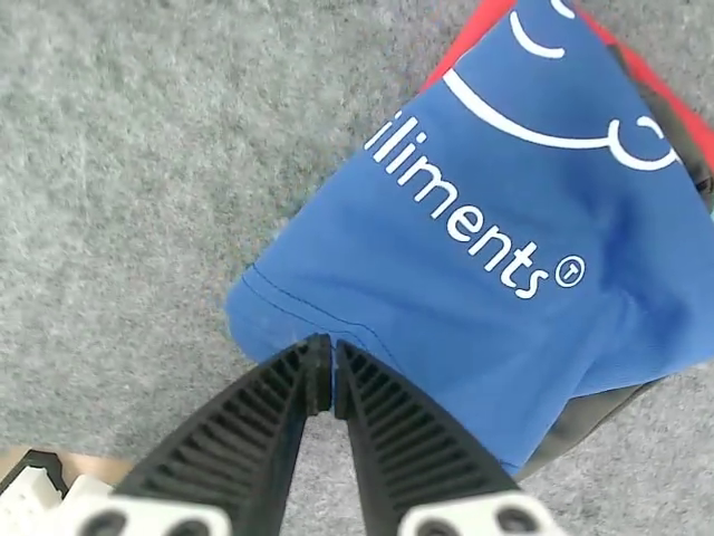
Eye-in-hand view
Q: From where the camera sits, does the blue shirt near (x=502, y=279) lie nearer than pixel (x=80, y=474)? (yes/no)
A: Yes
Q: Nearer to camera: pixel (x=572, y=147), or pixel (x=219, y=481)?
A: Pixel (x=219, y=481)
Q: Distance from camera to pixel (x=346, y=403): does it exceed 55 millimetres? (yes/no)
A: Yes
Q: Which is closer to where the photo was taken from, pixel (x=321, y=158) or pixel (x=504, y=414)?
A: Pixel (x=504, y=414)
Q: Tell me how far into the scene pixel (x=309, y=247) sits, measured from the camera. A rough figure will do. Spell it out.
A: One hundred eighty millimetres
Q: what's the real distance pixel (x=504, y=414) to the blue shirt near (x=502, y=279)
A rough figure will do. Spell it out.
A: Fifty-six millimetres
